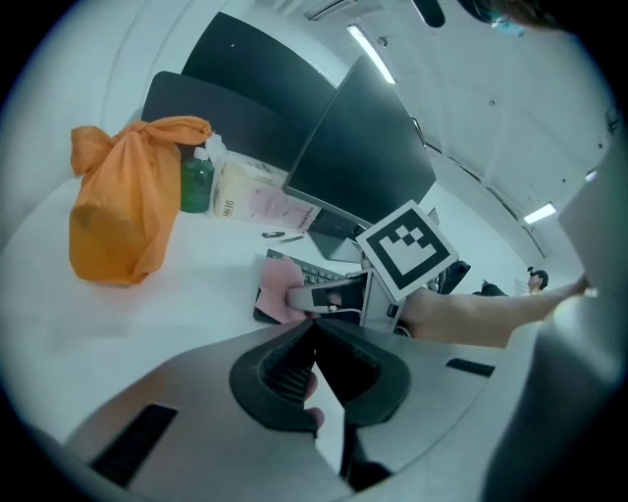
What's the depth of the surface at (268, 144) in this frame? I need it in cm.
Looks like 30.6cm.
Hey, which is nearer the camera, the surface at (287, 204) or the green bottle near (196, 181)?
Should be the green bottle near (196, 181).
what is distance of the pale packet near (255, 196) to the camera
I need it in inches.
I'd estimate 11.9in.
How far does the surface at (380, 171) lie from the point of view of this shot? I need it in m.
Estimated at 0.340m.
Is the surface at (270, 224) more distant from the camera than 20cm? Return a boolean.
true
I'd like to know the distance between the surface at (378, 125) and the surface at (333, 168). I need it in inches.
They're about 5.7in apart.
